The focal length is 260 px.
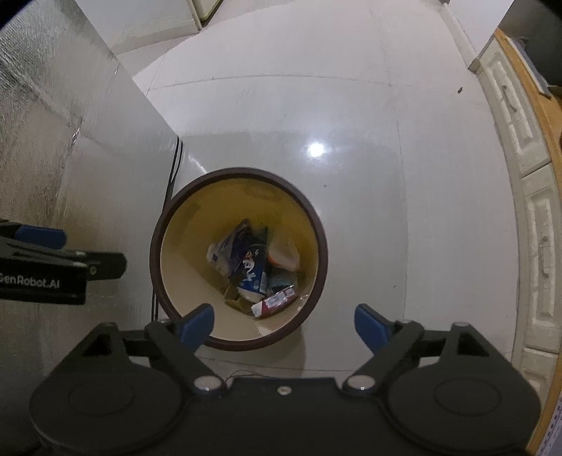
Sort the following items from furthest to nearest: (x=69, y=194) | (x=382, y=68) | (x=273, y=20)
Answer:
(x=273, y=20) → (x=382, y=68) → (x=69, y=194)

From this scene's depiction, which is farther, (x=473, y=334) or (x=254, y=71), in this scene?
(x=254, y=71)

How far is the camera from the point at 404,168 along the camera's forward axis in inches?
24.19

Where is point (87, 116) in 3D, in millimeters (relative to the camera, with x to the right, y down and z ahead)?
(-308, -196, 276)

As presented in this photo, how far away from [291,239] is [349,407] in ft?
1.52

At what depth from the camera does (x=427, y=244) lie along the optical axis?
1.919ft

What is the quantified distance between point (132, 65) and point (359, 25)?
0.91m

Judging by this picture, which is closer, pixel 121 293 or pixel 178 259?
pixel 178 259

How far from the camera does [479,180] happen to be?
60.0 cm

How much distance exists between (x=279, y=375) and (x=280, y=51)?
95.6cm

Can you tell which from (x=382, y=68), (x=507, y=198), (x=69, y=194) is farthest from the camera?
(x=382, y=68)

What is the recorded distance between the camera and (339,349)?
562 millimetres

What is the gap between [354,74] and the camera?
2.184 ft

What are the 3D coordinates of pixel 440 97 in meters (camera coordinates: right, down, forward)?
(0.494, -0.476, 0.644)

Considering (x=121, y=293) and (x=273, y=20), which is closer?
(x=121, y=293)

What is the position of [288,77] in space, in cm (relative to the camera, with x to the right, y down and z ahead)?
(0.2, -50.0, 67.3)

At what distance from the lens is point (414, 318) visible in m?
0.56

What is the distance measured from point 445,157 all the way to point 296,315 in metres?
0.62

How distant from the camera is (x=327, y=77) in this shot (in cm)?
66.7

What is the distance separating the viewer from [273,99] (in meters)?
0.66

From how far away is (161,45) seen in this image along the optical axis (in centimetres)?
74.0

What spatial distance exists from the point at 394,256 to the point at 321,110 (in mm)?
435

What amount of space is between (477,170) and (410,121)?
0.25m
